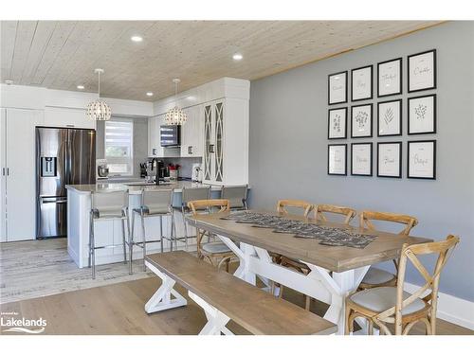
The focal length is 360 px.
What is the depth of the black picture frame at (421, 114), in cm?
327.7
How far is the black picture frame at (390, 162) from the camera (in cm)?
351.5
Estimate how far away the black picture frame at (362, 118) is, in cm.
384.8
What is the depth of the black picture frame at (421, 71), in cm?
321.3
